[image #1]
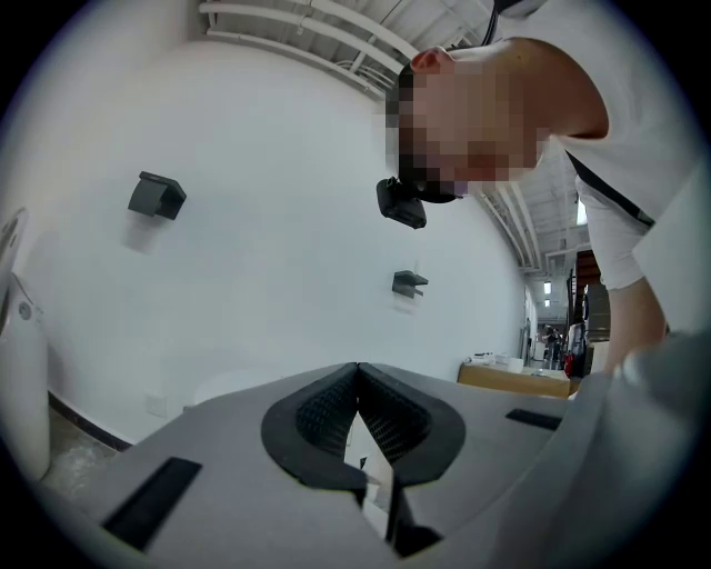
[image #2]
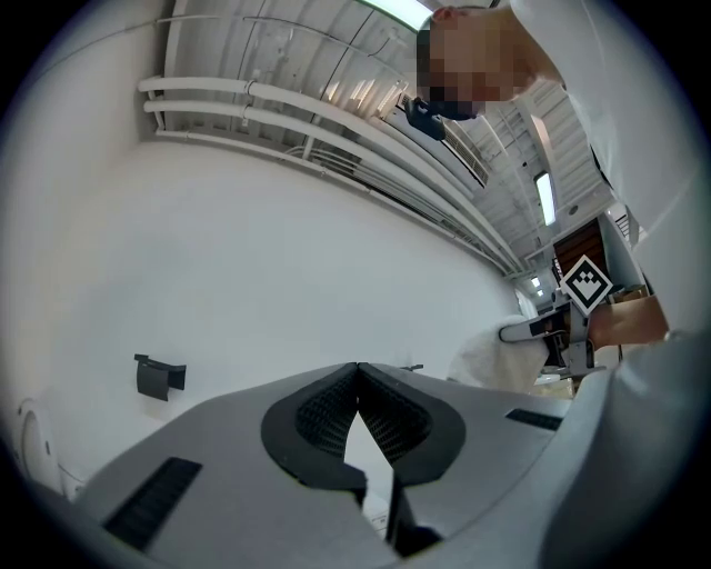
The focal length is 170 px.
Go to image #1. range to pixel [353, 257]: 79.6 cm
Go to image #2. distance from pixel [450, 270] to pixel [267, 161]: 223.3 cm
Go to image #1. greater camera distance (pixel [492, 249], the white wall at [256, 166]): pixel [492, 249]
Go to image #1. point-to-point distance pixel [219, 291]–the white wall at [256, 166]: 56.2 cm
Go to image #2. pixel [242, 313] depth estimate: 69.9 cm
